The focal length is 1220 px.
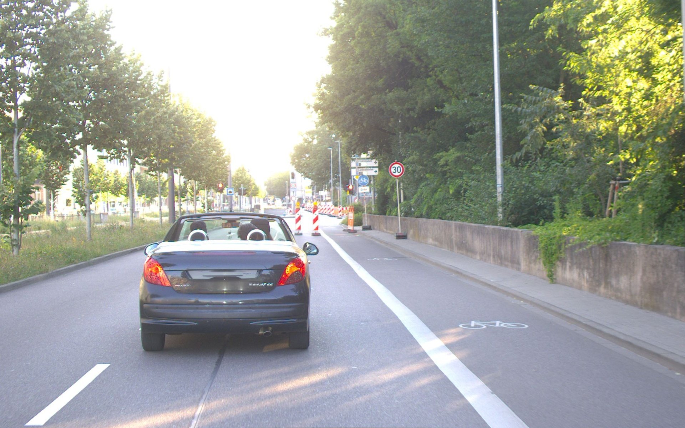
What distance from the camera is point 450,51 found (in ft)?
107

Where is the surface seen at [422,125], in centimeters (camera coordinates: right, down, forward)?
(341, -344, 5041)

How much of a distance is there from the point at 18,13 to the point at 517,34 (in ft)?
39.7

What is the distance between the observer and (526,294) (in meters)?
18.4

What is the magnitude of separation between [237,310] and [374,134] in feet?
164

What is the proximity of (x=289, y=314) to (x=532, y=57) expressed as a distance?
19.9m

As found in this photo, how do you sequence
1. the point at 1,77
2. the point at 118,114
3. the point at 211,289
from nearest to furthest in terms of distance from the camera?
1. the point at 211,289
2. the point at 1,77
3. the point at 118,114

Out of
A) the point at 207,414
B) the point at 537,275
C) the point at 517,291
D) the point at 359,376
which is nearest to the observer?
the point at 207,414

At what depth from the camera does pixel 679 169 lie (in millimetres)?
20892

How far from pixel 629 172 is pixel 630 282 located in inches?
424

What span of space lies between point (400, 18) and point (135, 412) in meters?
31.4

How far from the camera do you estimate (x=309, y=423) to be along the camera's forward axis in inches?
329

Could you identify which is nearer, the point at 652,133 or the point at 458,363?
the point at 458,363

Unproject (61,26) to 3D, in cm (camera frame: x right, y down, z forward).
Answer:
(-621, -404, 2723)

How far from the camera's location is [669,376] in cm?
1049

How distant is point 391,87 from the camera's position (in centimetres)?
5080

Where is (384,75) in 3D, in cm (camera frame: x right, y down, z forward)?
(176, -534, 4897)

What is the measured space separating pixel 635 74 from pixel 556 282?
3.69 m

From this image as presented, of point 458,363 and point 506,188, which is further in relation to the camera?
point 506,188

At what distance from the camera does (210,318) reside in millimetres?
11259

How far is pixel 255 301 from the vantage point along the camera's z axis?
446 inches

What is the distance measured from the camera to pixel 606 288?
17167 millimetres

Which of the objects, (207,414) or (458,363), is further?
(458,363)
